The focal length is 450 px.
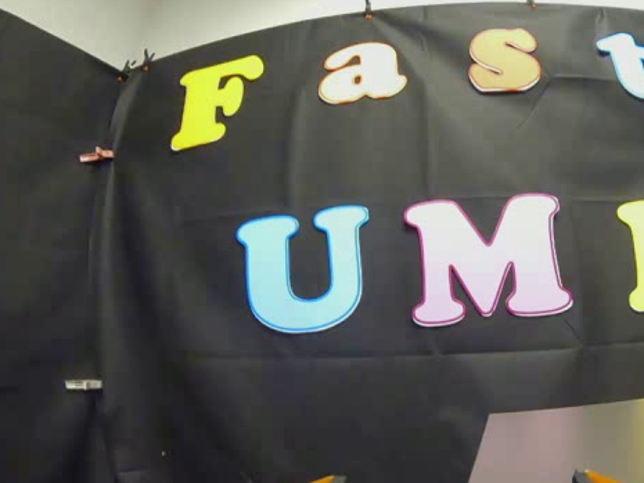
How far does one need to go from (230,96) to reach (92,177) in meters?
0.509

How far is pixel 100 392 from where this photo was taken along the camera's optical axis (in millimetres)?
1111

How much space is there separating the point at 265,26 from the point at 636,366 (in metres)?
1.556

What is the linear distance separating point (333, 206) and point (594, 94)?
0.744 m

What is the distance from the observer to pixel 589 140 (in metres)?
0.935

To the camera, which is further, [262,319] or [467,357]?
[262,319]

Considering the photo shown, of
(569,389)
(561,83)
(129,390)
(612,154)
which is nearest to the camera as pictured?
(569,389)

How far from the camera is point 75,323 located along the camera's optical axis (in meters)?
1.132

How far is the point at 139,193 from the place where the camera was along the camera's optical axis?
4.135 ft

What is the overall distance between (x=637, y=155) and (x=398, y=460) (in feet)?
3.297

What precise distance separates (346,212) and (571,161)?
21.45 inches

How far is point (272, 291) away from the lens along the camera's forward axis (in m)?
1.052

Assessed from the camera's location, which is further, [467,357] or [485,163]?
[485,163]

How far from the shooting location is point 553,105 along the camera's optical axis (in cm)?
98.7

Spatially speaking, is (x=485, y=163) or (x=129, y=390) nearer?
(x=485, y=163)

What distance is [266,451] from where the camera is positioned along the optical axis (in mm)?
960

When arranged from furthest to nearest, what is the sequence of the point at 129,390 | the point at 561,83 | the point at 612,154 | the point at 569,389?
the point at 129,390
the point at 561,83
the point at 612,154
the point at 569,389

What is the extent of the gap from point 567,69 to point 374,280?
0.814 metres

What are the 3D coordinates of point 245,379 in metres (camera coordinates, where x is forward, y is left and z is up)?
(1.017, 0.194, -0.359)

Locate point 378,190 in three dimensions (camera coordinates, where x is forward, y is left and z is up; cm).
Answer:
(104.7, -12.7, 13.7)

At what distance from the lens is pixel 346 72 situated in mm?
1183

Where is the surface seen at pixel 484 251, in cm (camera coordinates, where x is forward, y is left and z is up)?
(93.6, -34.8, -2.0)

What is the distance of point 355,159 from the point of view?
1.087m
